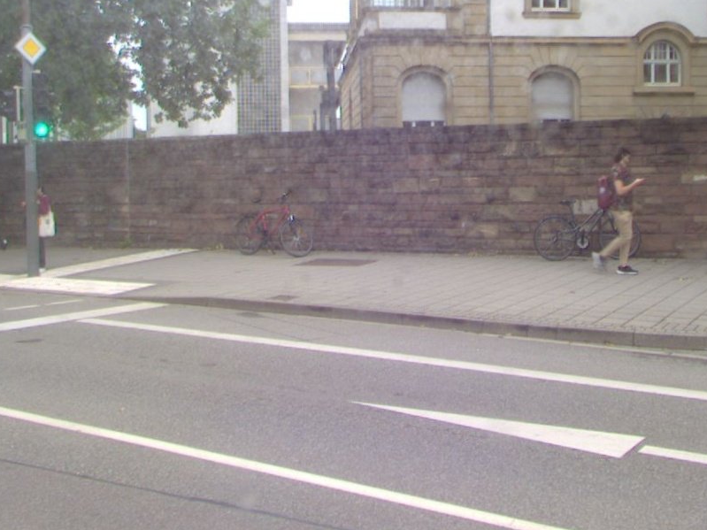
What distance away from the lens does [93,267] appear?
15.9 m

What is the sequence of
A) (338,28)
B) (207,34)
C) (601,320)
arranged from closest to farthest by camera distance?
(601,320) → (207,34) → (338,28)

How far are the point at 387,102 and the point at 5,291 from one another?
1861 cm

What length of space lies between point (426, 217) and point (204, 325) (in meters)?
6.86

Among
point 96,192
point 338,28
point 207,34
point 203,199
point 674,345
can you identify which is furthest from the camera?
point 338,28

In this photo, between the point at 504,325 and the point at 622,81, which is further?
the point at 622,81

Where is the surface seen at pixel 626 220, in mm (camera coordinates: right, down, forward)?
(3949, -620, 12436)

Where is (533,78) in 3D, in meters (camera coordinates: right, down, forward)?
(6.43, -6.40, 30.44)

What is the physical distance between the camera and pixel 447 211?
621 inches

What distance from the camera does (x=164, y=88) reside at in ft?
89.6

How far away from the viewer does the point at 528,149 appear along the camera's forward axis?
14959 millimetres

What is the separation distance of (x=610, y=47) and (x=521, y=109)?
3.91m

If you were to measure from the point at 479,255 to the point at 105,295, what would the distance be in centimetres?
640

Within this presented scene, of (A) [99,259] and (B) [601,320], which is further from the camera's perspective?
(A) [99,259]

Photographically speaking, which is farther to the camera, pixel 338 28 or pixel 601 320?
pixel 338 28

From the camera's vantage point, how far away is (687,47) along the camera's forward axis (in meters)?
30.5

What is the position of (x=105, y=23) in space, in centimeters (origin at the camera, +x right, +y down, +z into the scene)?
(-774, -729, 2691)

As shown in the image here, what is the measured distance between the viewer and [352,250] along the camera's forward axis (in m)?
16.6

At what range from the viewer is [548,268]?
13476 millimetres

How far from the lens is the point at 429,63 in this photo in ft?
98.2

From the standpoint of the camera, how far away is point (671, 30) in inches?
1192

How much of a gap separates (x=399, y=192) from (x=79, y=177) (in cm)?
777

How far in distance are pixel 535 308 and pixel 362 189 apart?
270 inches
